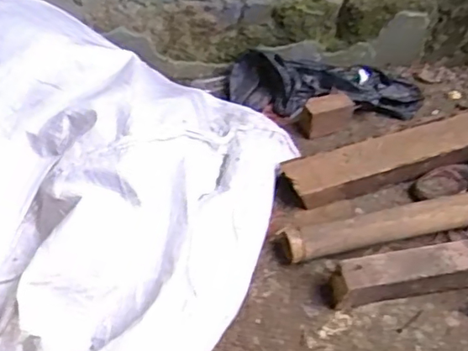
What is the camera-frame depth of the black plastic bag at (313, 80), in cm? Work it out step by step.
Opposite edges: (227, 77), (422, 105)
True span across the view ≈ 32.0 cm
Apparent span = sqrt((422 - 227)^2 + (105 - 77)^2) = 197 px
Focal length ≈ 570 px
Distance from the camera = focal length * true span / apparent span = 570 * 32.0 / 197 = 92.6 cm
